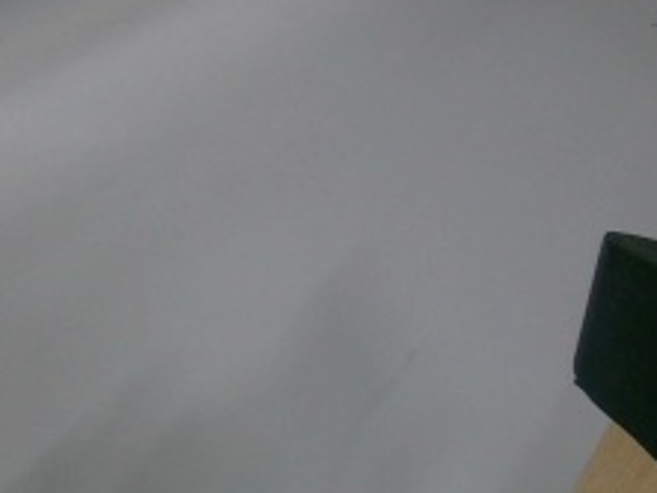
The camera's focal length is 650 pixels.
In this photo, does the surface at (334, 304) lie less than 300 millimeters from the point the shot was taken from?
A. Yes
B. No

A

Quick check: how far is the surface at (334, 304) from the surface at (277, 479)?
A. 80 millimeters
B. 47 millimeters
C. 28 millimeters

B

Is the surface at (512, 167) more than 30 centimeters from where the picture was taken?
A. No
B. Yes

A

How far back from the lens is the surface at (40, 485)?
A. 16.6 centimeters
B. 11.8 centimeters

B

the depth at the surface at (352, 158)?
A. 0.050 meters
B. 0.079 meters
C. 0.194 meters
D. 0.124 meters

C

